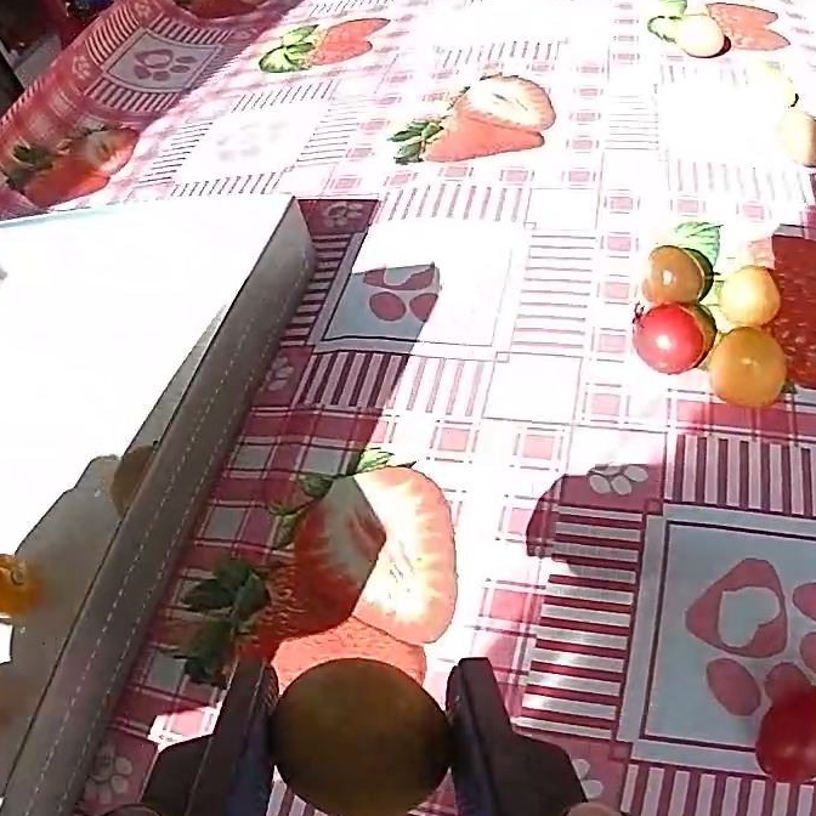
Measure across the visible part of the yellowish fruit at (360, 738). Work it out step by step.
Actual size ≈ 2.6 cm
Edge pixels: (301, 797), (417, 682)
Size in the image = √((417 - 301)² + (797 - 682)²) = 163 px
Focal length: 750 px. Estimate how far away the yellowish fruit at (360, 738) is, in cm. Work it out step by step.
Distance from the camera = focal length × actual size / size in the image = 750 × 2.6 / 163 = 12.0 cm
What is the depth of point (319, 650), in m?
0.203
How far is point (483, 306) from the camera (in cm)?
25.6
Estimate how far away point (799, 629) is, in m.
0.167
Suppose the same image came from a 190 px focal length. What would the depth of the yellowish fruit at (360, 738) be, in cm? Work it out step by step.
Distance from the camera = focal length × actual size / size in the image = 190 × 2.6 / 163 = 3.0 cm
